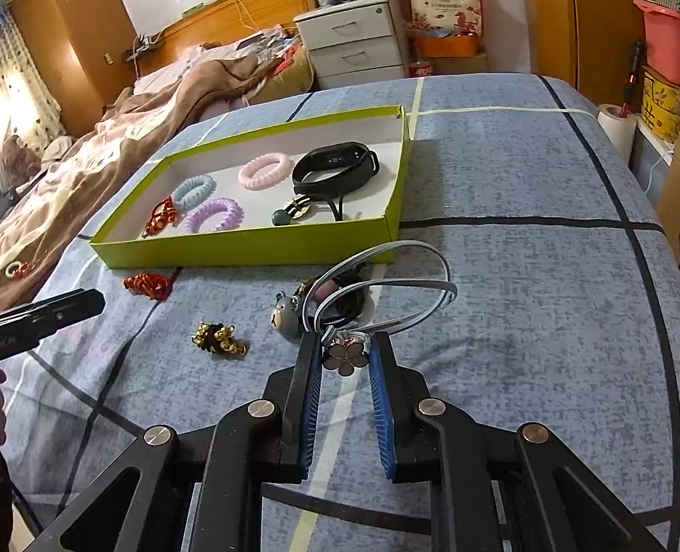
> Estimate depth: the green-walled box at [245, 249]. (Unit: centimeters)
20.4 centimeters
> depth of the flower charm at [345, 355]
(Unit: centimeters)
11.7 centimeters
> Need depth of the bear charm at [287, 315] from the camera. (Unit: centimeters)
16.6 centimeters
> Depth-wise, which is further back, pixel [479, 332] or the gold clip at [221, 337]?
the gold clip at [221, 337]
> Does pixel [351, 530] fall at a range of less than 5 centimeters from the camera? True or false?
false
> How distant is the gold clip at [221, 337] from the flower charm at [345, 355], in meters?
0.086 meters
